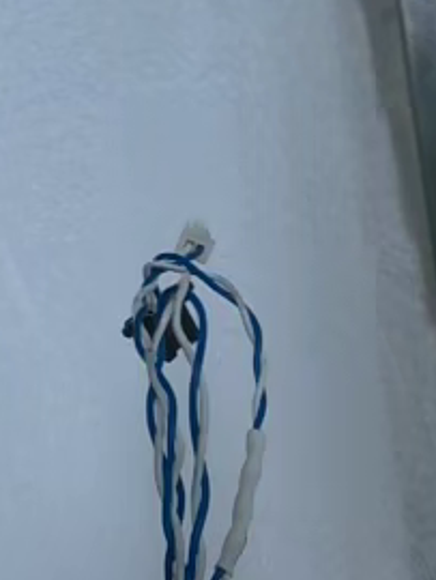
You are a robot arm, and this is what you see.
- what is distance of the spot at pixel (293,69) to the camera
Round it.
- Approximately 21 centimeters.
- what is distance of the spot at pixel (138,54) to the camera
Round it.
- Approximately 22 centimeters.
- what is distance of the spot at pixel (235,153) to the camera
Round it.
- Approximately 22 centimeters.
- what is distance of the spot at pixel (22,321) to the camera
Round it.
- Approximately 22 centimeters.
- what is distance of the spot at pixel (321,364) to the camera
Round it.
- Approximately 22 centimeters.
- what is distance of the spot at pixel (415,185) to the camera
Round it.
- Approximately 20 centimeters.
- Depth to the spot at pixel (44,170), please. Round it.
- 22 centimeters from the camera.
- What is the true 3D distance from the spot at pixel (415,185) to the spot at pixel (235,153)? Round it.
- approx 4 centimeters
